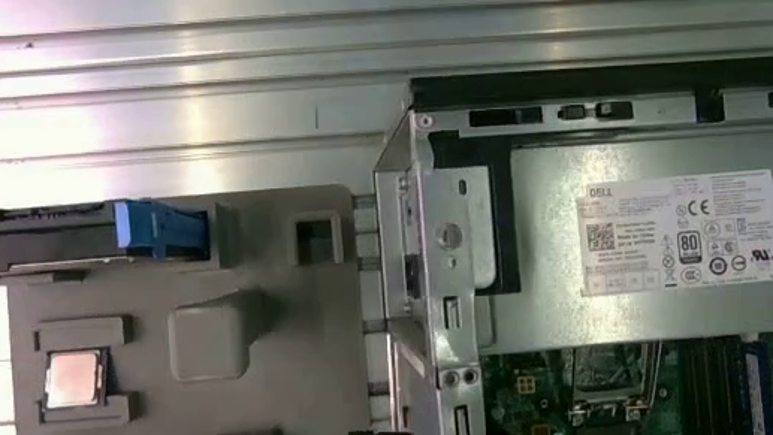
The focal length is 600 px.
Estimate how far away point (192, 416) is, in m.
0.365
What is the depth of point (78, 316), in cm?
36.4
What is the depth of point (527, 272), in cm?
22.0
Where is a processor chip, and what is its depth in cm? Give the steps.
Pixel: (75, 372)
Endpoints: (45, 379), (102, 379)
Apparent size = 102 - 45 = 57 px
Real size ≈ 3.5 cm
Depth = focal length * real size / apparent size = 600 * 3.5 / 57 = 36.8 cm
